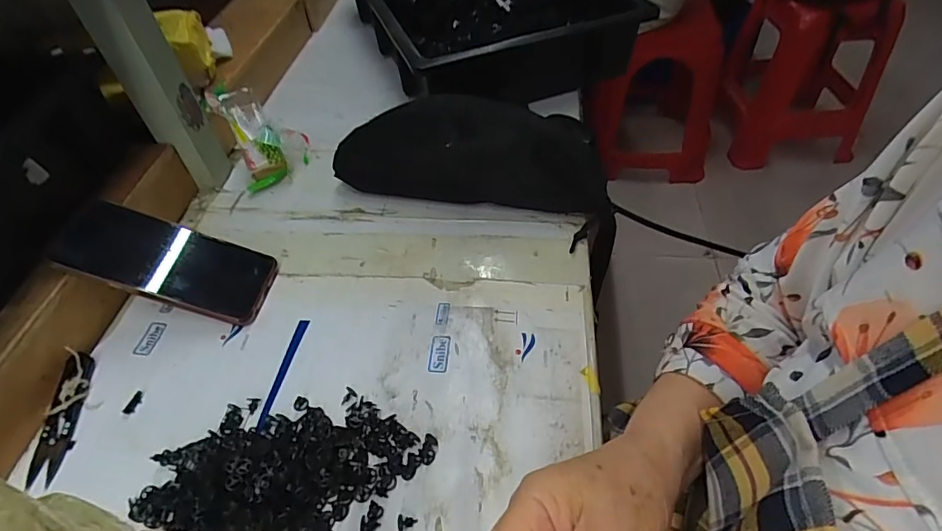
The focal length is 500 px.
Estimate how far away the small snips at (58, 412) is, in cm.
38.4
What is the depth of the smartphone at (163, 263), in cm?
44.5
